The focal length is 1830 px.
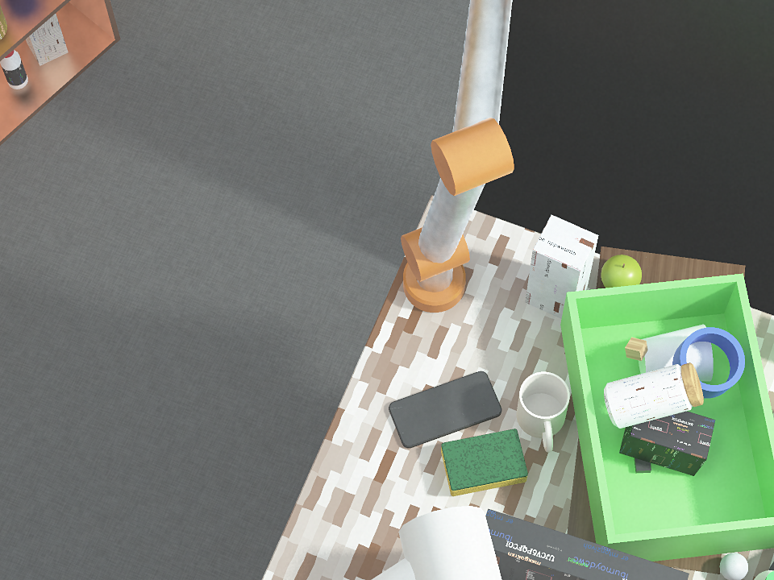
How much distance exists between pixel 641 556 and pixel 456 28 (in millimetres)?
1770

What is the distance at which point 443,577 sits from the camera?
2073mm

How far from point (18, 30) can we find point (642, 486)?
1768 millimetres

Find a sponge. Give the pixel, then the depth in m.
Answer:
(484, 462), 2.642 m

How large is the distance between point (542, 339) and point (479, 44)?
58.8 centimetres

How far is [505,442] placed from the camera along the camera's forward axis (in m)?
2.655

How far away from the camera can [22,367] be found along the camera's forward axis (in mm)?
3732

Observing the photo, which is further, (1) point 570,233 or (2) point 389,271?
(2) point 389,271

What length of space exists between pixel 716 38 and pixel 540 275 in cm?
42.5

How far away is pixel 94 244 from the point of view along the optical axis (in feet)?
12.616

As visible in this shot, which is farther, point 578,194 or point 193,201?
point 193,201

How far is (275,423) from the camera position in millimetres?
3677

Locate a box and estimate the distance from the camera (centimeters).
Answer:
[671,441], 259.8 centimeters

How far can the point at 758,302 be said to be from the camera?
329.3 cm

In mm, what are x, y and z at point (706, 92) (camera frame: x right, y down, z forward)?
(482, -299, 2755)

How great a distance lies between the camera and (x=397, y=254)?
3827 millimetres

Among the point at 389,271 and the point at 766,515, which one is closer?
the point at 766,515

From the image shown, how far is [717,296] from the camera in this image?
2.704m

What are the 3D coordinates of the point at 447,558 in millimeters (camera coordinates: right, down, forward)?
(68, 306, 2079)
